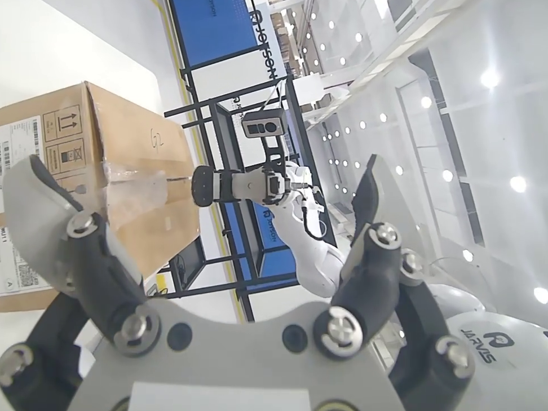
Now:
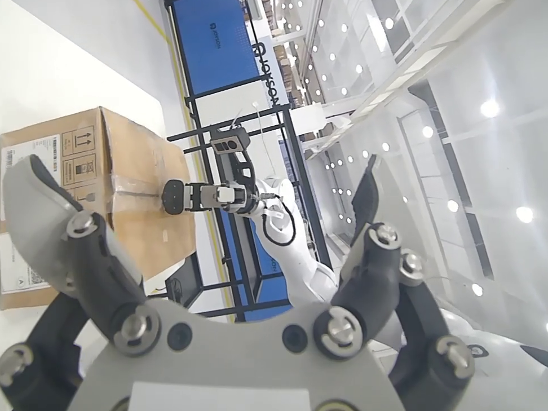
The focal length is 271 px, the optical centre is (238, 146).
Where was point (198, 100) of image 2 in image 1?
[194, 72]
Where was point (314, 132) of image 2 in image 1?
[311, 103]
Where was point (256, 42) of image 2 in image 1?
[254, 9]
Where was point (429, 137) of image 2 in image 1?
[427, 107]
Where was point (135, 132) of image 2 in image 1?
[128, 112]
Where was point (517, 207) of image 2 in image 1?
[511, 177]
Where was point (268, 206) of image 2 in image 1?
moved
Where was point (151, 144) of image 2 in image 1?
[147, 124]
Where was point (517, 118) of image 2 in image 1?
[517, 89]
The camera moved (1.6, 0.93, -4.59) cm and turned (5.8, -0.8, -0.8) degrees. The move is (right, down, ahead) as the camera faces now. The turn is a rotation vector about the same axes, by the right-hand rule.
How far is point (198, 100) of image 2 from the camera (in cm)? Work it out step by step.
Match in image 1: (194, 72)
Lens distortion: small
Without the rotation = (194, 72) rotated by (-5.8, 0.8, 0.8) degrees = (200, 100)
Shift in x = 200 - 198 = 2 px, too small to triangulate
Estimated depth ~ 357.4 cm
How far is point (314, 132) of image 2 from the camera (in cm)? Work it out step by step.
Match in image 1: (311, 103)
Lens distortion: small
Without the rotation = (311, 103) rotated by (-5.8, 0.8, 0.8) degrees = (315, 132)
Shift in x = 315 - 314 = 1 px, too small to triangulate
Estimated depth ~ 585.6 cm
